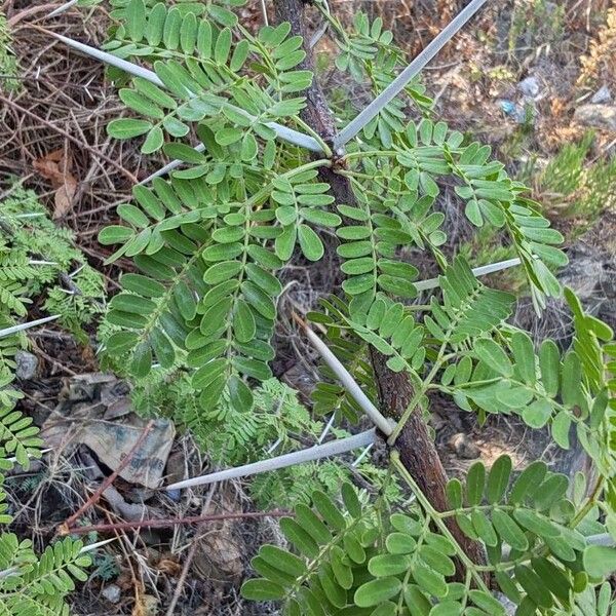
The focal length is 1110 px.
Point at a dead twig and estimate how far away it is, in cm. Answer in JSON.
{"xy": [172, 522], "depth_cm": 52.0}
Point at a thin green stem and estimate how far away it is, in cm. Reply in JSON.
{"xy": [437, 521], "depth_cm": 28.1}
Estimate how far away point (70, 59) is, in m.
0.723
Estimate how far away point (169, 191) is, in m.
0.299
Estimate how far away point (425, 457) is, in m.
0.299
